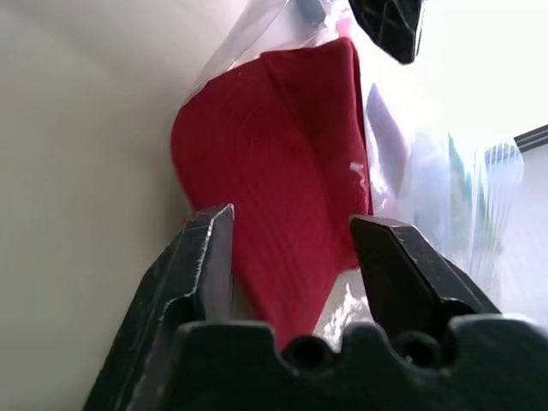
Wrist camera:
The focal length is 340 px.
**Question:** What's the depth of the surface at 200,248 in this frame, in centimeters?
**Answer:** 7.2 cm or so.

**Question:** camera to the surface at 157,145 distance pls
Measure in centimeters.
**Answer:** It's roughly 15.1 cm from the lens.

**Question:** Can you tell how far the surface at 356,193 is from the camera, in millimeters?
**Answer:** About 174 mm.

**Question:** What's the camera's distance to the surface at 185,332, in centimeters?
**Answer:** The depth is 5.9 cm.

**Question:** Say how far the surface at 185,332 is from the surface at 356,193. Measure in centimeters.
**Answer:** That's roughly 13.2 cm.

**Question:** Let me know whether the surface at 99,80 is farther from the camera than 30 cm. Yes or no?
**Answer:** No.

